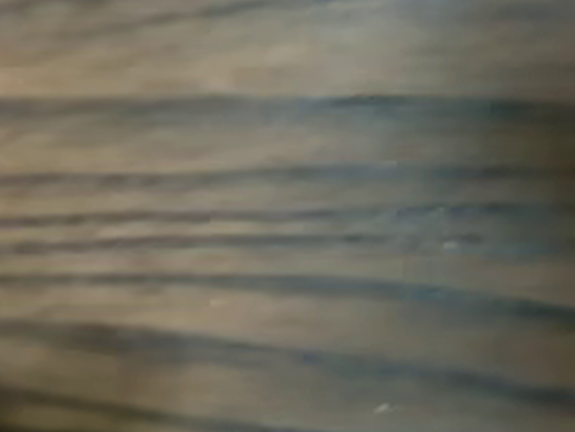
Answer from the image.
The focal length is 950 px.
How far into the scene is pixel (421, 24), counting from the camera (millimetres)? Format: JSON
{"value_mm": 110}
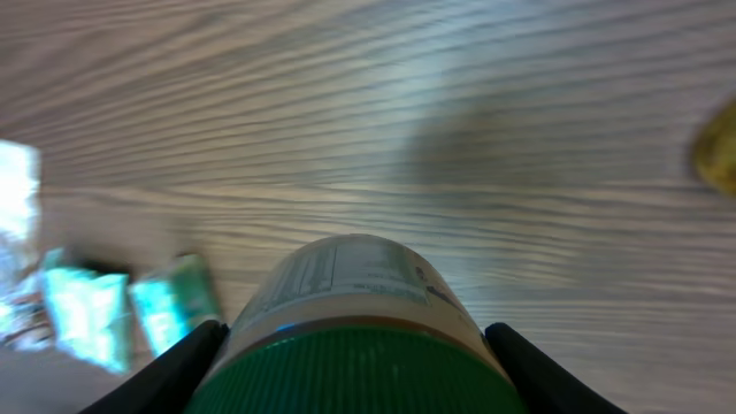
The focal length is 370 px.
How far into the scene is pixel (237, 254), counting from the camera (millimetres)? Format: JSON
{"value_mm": 304}
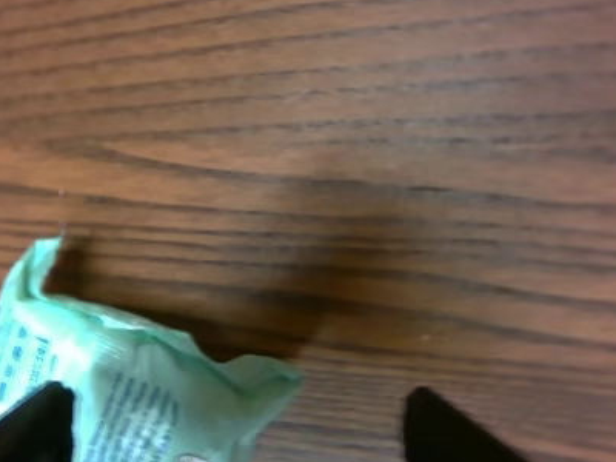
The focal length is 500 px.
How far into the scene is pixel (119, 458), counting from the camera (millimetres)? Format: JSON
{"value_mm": 109}
